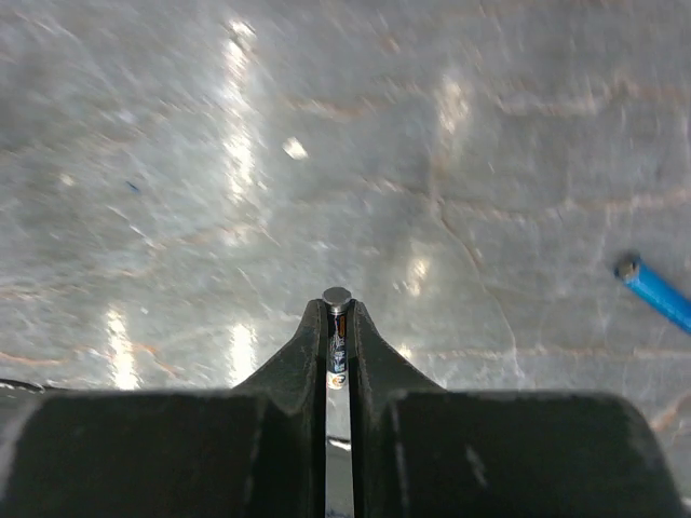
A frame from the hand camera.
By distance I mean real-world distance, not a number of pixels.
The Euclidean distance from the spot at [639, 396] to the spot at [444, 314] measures 4.0 inches.
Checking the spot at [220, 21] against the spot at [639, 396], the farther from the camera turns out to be the spot at [639, 396].
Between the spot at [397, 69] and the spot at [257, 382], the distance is 4.4 inches.
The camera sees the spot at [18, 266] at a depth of 7.7 inches.
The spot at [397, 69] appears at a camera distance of 5.6 inches.
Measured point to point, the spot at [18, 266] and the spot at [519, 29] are 9.1 inches apart.
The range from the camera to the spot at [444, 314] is 7.2 inches.
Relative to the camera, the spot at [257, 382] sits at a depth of 3.2 inches.
